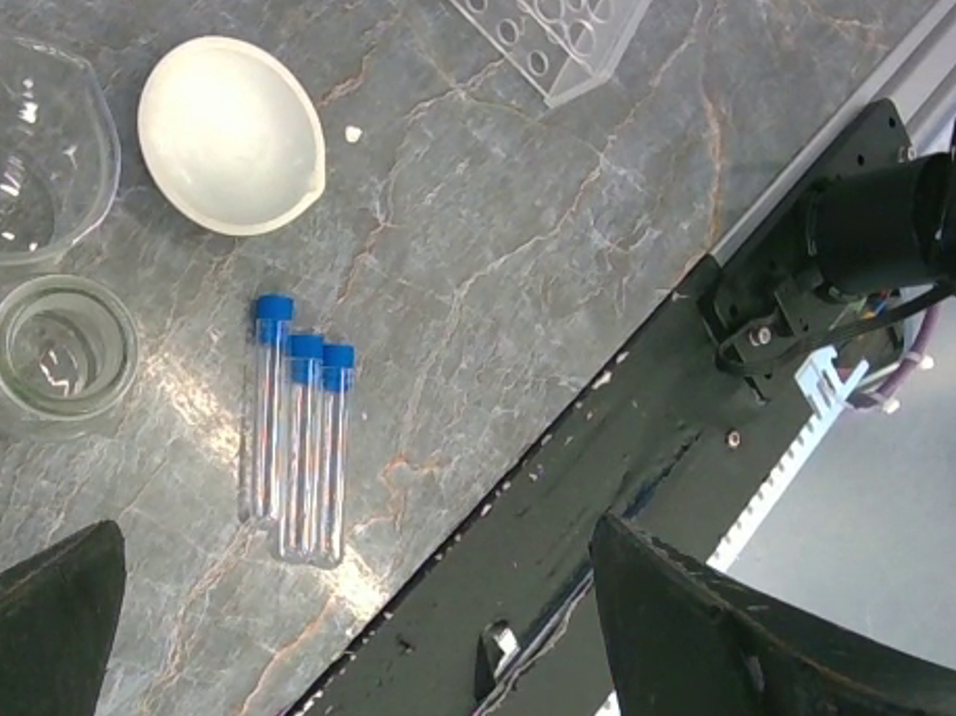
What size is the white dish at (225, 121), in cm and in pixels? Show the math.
True span ≈ 6.5 cm
Edges: (157, 65), (303, 210)
Span in pixels = √((303 − 157)² + (210 − 65)²) = 206 px
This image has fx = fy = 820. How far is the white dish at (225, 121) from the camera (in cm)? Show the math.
Distance = focal length × true span ÷ span in pixels = 820 × 6.5 ÷ 206 = 25.9 cm
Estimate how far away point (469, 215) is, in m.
0.343
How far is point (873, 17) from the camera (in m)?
0.474
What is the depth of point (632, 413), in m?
0.385
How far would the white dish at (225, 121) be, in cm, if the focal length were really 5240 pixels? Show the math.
Distance = focal length × true span ÷ span in pixels = 5240 × 6.5 ÷ 206 = 165.3 cm
